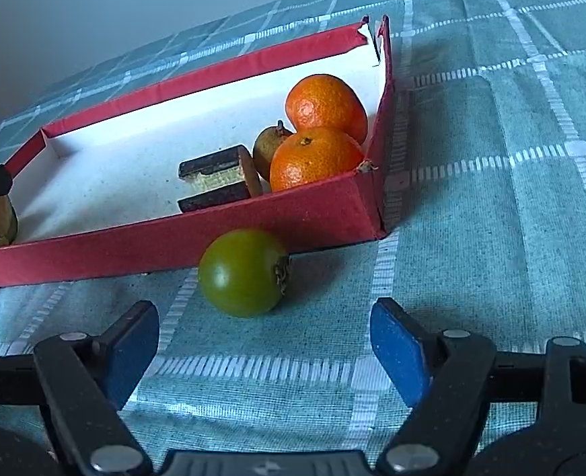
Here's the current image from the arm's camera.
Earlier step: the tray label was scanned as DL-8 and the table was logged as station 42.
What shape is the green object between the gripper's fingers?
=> It is round, like a ball.
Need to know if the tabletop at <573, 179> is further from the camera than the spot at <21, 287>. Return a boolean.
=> false
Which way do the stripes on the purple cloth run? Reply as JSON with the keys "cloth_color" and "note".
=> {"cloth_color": "blue-green", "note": "The cloth is not purple; it is blue-green, with pale stripes running in two directions that cross."}
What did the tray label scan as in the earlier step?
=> The tray label was scanned as DL-8.
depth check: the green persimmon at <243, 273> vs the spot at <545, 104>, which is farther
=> Between the green persimmon at <243, 273> and the spot at <545, 104>, the one lying at greater depth is the spot at <545, 104>.
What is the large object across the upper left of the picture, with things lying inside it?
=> It is an open, shallow box.
